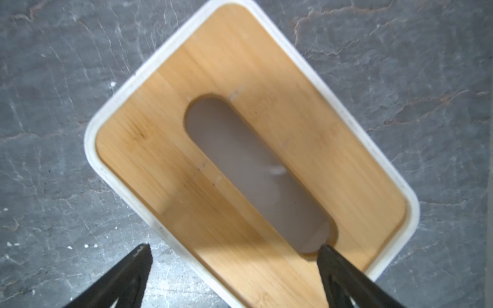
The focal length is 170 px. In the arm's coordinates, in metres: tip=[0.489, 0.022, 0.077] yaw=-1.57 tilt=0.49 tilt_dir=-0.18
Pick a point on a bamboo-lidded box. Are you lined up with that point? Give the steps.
Bamboo-lidded box: at (228, 145)
Where the gripper would land: (232, 214)
Offset right in the image: about -0.004 m
Offset up in the image: about 0.059 m
Image right, in the arm's axes = (cos(yaw), sin(yaw)) = (cos(-1.57), sin(-1.57)) = (0.001, -1.000)
Image up, in the arm's axes = (-sin(yaw), cos(yaw)) = (1.000, 0.001)
Move = offset right * image right + offset up * image up = -0.004 * (0.001, -1.000) + 0.059 * (1.000, 0.001) = (0.059, 0.004) m
Target = tip + move = (0.489, 0.022) + (0.059, 0.004) = (0.548, 0.026) m
Length of the move = sqrt(0.059^2 + 0.004^2) = 0.059 m
Lined up (within 0.02 m)? 0.059 >= 0.02, so no
